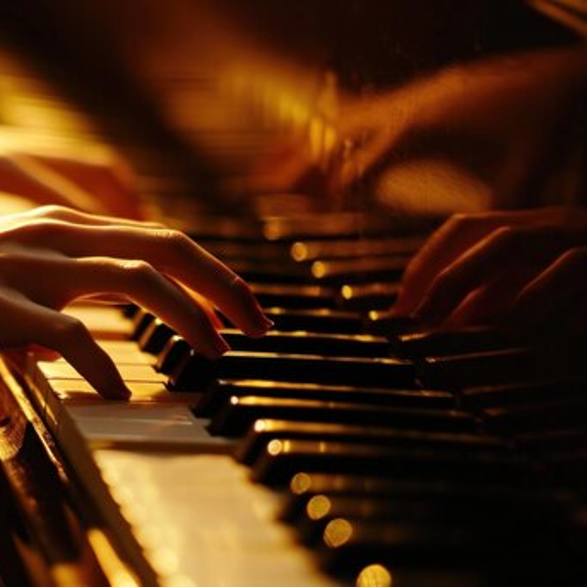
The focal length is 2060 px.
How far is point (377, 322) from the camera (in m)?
0.752
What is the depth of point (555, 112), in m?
0.655
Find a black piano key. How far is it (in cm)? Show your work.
Pixel: (385, 461)
Edge pixels: (255, 461), (529, 468)
Apparent span = √((529 - 255)² + (468 - 461)²) = 274 px
True span ≈ 8.5 cm
Distance = focal length × true span / apparent span = 2060 × 8.5 / 274 = 63.9 cm
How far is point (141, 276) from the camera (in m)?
0.680
